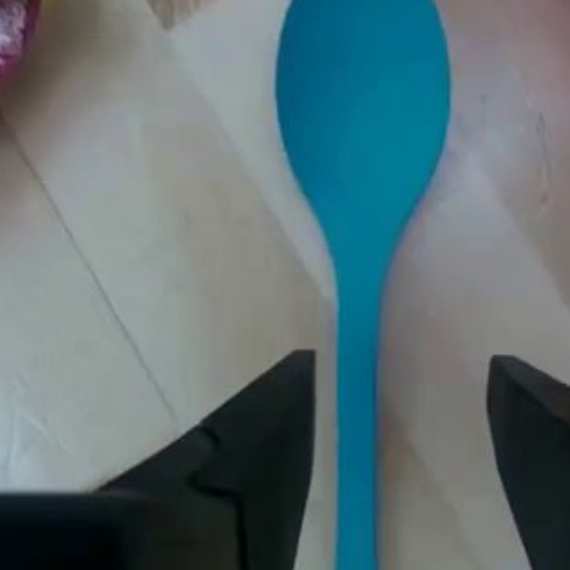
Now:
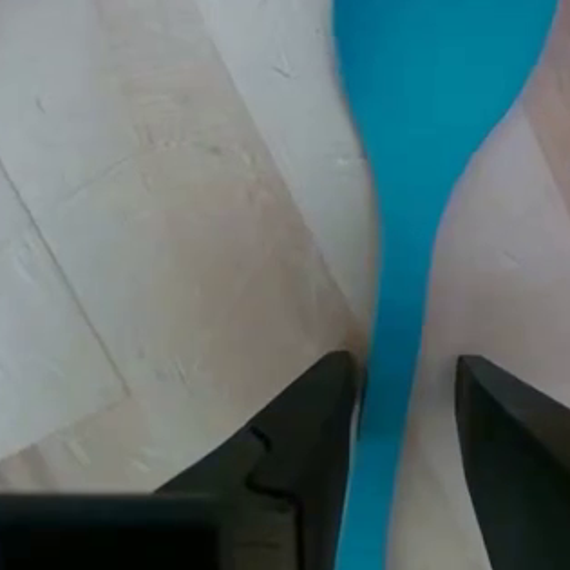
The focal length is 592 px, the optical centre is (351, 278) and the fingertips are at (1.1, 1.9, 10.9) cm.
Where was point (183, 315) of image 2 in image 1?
[219, 357]
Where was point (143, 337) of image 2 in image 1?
[191, 377]
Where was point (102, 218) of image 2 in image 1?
[154, 283]
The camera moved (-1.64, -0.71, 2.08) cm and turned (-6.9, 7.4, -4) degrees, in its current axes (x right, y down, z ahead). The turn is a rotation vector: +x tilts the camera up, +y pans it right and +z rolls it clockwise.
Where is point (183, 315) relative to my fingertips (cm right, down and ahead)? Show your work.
In image 1: (219, 357)
Lens distortion: small
With the camera's turn undone = (219, 357) rotated by (6.9, -7.4, 4) degrees = (134, 274)
Shift in x = 134 - 183 = -49 px
Pixels from centre = 134 - 351 = -217 px
Depth = (focal length * move right - pixels from centre * move ahead) / shift = (592 * (-1.64) - (-217) * 2.08) / (-49) = (-970.88 - (-451.36)) / (-49) = -519.52 / (-49) = 10.6 cm
Right of the camera = (x - centre x) * depth / focal length = (183 - 351) * 10.6 / 592 = -3.0 cm
Down from the camera = (y - centre y) * depth / focal length = (315 - 278) * 10.6 / 592 = 0.7 cm
Offset = (right, down, depth) - fingertips = (-3.0, 0.7, 10.6) - (1.1, 1.9, 10.9) = (-4.1, -1.2, -0.3) cm
Between the fingers? maybe
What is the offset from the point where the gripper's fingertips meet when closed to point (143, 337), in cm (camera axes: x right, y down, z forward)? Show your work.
In image 1: (191, 377)
Lens distortion: small
With the camera's turn undone = (191, 377) rotated by (6.9, -7.4, 4) degrees = (104, 293)
Shift in y = 293 - 337 = -44 px
Pixels from centre = 293 - 278 = 15 px
Depth = (focal length * move down - pixels from centre * move ahead) / shift = (592 * (-0.71) - 15 * 2.08) / (-44) = (-420.32 - 31.2) / (-44) = -451.52 / (-44) = 10.3 cm
Right of the camera = (x - centre x) * depth / focal length = (143 - 351) * 10.3 / 592 = -3.6 cm
Down from the camera = (y - centre y) * depth / focal length = (337 - 278) * 10.3 / 592 = 1.0 cm
Offset = (right, down, depth) - fingertips = (-3.6, 1.0, 10.3) - (1.1, 1.9, 10.9) = (-4.7, -0.9, -0.6) cm
Between the fingers? maybe
